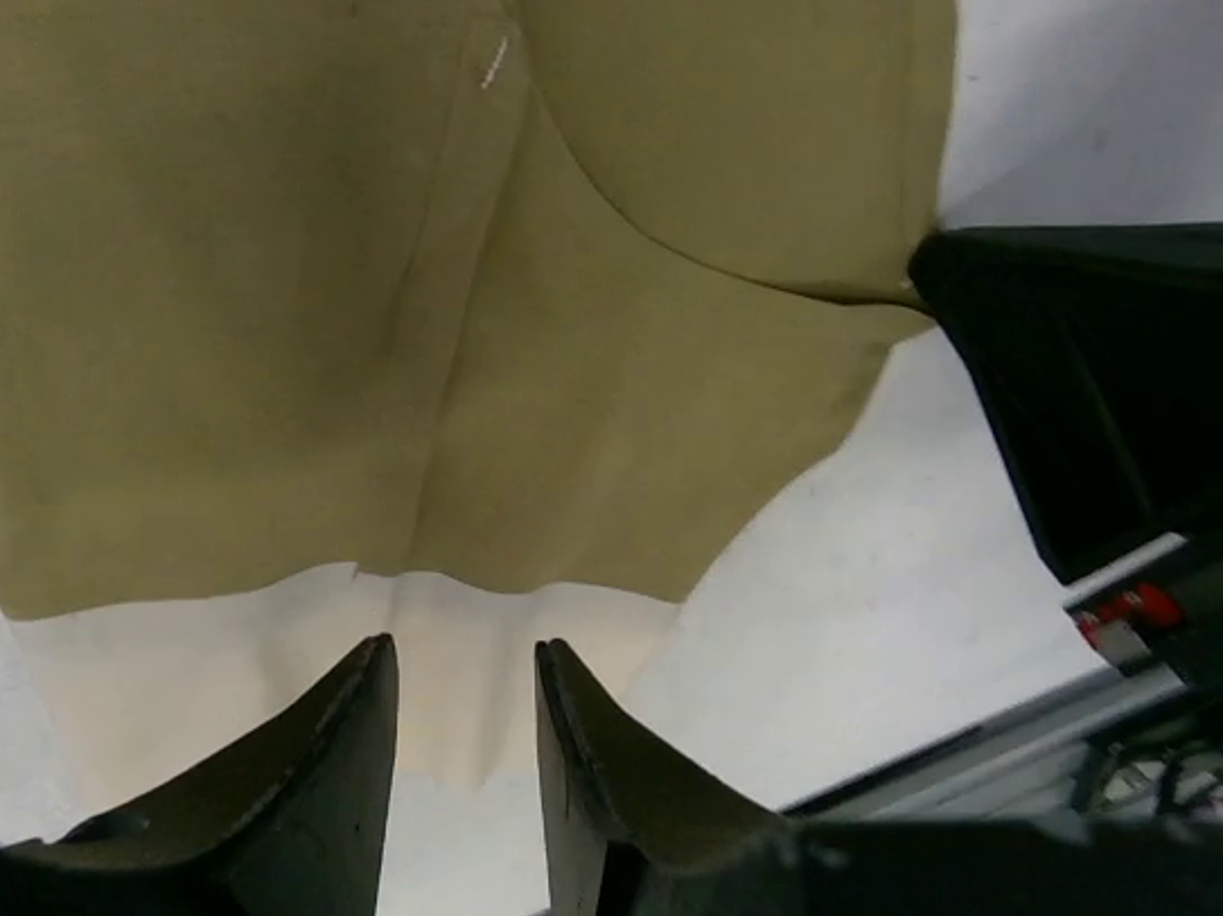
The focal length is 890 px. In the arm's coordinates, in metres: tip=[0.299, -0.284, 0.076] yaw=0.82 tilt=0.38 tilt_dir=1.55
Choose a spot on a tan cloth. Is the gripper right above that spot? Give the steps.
Tan cloth: at (269, 292)
Going straight down, the gripper lands at: (400, 473)
Offset right in the image ≈ -0.022 m
Offset up in the image ≈ 0.044 m
Image right, in the arm's axes = (cos(yaw), sin(yaw)) = (cos(0.82), sin(0.82)) = (0.682, 0.731)
Image up, in the arm's axes = (-sin(yaw), cos(yaw)) = (-0.731, 0.682)
Move = offset right × image right + offset up × image up = -0.022 × (0.682, 0.731) + 0.044 × (-0.731, 0.682) = (-0.047, 0.014) m
New position = tip + move = (0.299, -0.284) + (-0.047, 0.014) = (0.252, -0.270) m
Distance to move = √((-0.047)² + 0.014²) = 0.049 m
Lined up (within 0.02 m)? 0.049 ≥ 0.02, so no
